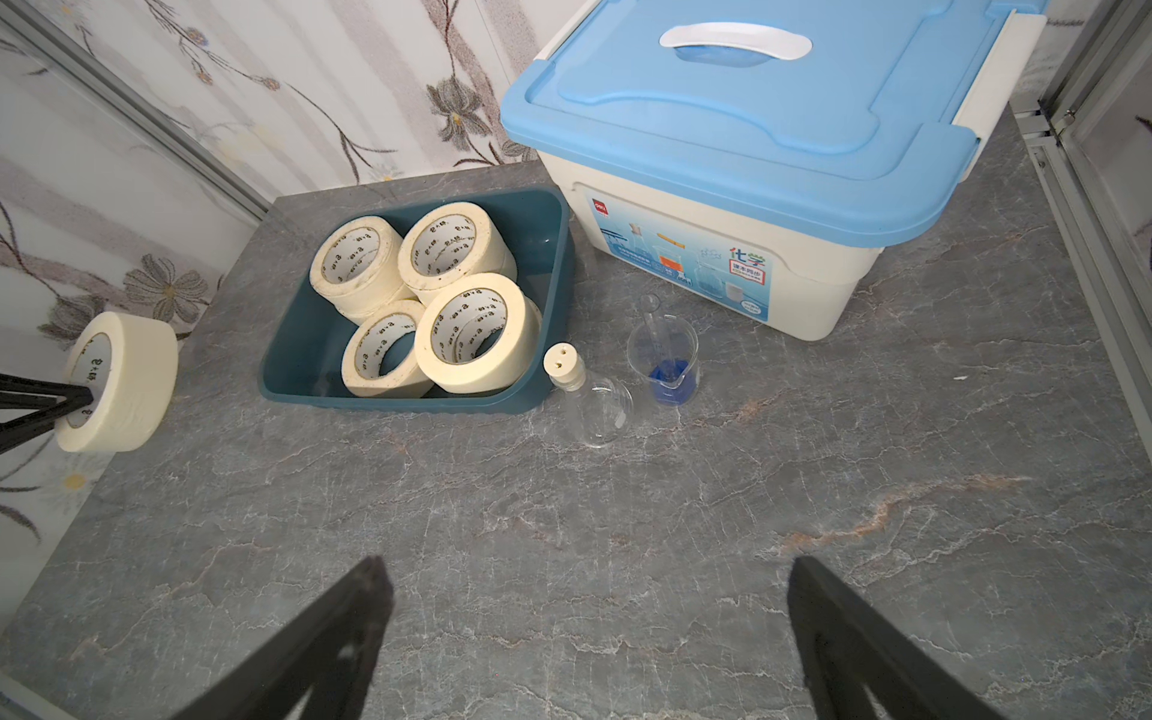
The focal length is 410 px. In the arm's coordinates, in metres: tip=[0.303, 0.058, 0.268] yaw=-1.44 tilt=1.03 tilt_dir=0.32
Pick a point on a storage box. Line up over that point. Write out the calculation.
Storage box: pixel (758, 141)
Spot straight below the gripper: (688, 600)
Gap right in the picture ≈ 0.085 m
Gap up in the picture ≈ 0.229 m
Picture right, in the arm's axes = (cos(yaw), sin(yaw)) = (cos(-1.44), sin(-1.44)) = (0.130, -0.991)
Picture up, in the arm's axes = (-sin(yaw), cos(yaw)) = (0.991, 0.130)
Move = gap right × picture right + gap up × picture up = 0.085 × (0.130, -0.991) + 0.229 × (0.991, 0.130) = (0.238, -0.054) m
Target = tip + move = (0.303, 0.058) + (0.238, -0.054) = (0.541, 0.004) m
Length of the move = √(0.238² + (-0.054)²) = 0.244 m
Lined up already (within 0.02 m)? 0.244 ≥ 0.02, so no
